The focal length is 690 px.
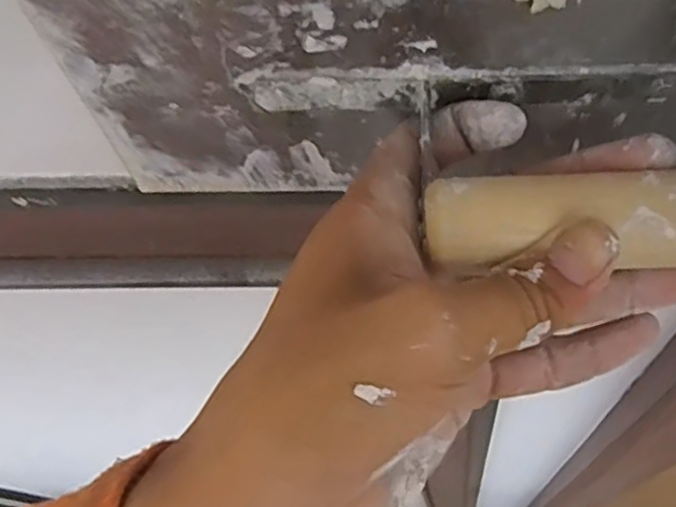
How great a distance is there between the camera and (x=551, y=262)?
0.565 ft

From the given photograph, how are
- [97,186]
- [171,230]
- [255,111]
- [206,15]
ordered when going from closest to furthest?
[206,15] < [255,111] < [97,186] < [171,230]

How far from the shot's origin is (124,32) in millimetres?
214

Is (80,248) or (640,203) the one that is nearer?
(640,203)

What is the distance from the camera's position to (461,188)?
0.605 ft

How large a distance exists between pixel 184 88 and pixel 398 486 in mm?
142

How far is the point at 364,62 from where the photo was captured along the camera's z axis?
0.702ft

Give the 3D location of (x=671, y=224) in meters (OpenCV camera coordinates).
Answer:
(0.089, -0.008, 0.174)

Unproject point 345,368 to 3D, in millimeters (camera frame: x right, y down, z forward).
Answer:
(2, 25, 153)

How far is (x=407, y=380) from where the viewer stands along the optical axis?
151mm

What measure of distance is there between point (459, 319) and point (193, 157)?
147 mm

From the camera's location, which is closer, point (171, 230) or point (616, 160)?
point (616, 160)

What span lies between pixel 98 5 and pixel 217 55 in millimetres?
35

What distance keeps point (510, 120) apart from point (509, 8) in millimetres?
32

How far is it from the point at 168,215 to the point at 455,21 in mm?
172

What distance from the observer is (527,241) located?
0.179 meters

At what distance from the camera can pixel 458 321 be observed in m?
0.155

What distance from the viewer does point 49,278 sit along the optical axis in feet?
1.253

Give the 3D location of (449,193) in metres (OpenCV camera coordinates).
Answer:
(0.031, -0.016, 0.184)

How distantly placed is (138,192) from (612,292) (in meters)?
0.191

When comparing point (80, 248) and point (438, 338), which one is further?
point (80, 248)

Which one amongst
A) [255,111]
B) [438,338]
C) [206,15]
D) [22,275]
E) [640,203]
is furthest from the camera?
[22,275]

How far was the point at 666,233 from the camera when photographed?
6.89 inches
